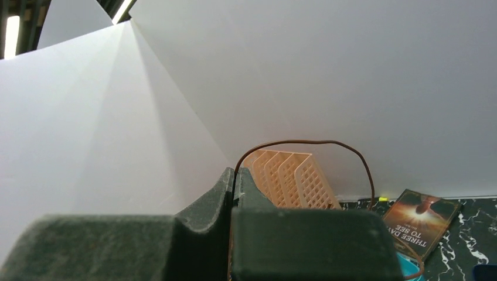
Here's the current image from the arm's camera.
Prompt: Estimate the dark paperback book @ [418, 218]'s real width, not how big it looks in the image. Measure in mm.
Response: 152

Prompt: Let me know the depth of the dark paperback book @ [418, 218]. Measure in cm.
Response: 68.1

